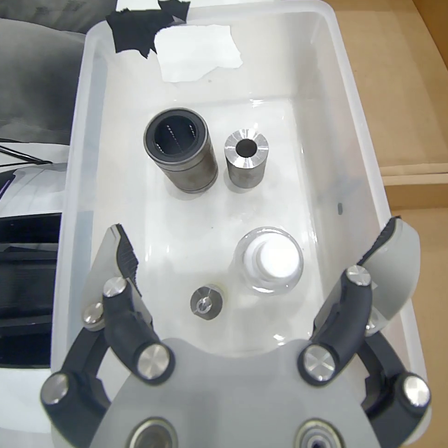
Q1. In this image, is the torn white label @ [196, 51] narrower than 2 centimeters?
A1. no

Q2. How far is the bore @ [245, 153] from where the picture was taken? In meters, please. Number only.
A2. 0.20

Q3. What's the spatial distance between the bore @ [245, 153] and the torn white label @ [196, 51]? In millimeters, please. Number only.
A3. 103

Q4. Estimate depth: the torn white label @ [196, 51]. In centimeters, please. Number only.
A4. 20

